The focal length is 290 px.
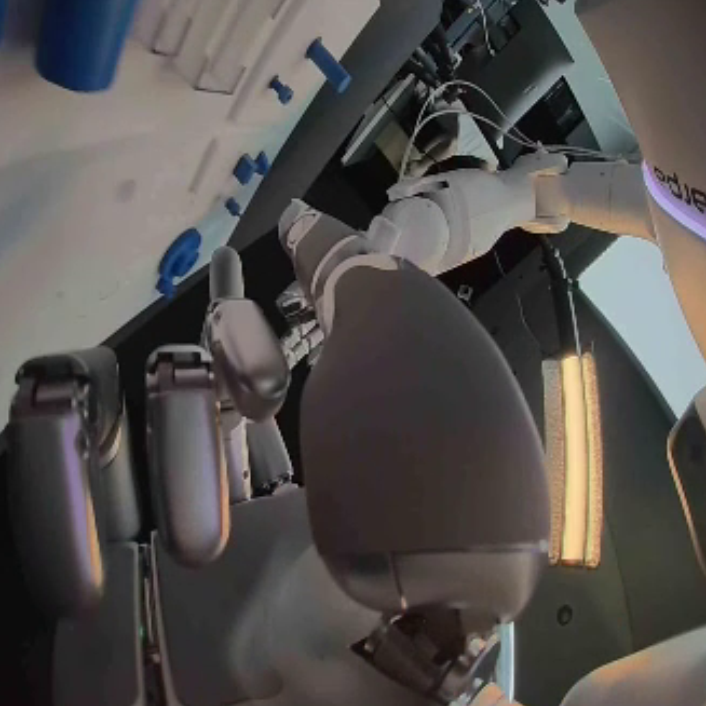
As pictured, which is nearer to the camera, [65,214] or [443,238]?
[65,214]

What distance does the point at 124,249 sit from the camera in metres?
0.182

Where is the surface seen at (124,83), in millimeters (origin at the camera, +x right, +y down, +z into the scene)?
(-106, -104, 85)

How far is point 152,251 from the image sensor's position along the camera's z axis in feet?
0.757

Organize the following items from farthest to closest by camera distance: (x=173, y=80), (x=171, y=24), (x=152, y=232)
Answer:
(x=152, y=232), (x=173, y=80), (x=171, y=24)

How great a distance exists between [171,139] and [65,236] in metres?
0.088

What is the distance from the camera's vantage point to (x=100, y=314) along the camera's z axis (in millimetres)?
213

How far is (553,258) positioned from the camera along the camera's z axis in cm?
64.4

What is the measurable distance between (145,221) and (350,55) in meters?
0.310

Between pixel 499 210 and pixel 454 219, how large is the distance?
9.4 cm

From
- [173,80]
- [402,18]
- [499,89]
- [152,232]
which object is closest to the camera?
[173,80]

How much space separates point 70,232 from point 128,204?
0.160 ft

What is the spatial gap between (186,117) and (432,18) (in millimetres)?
582

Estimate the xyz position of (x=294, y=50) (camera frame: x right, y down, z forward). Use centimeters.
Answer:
(-3.9, -19.7, 18.2)

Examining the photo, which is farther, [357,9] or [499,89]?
[499,89]

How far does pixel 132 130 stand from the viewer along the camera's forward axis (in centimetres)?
11.2

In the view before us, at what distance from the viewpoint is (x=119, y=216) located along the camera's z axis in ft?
0.494

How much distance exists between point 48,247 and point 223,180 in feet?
0.629

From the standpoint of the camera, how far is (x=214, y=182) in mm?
249

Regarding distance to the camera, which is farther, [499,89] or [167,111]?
[499,89]

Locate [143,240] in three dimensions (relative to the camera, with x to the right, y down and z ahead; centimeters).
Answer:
(-18.2, -7.8, 20.3)

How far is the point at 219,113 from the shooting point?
17.3 centimetres

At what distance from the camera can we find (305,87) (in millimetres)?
257
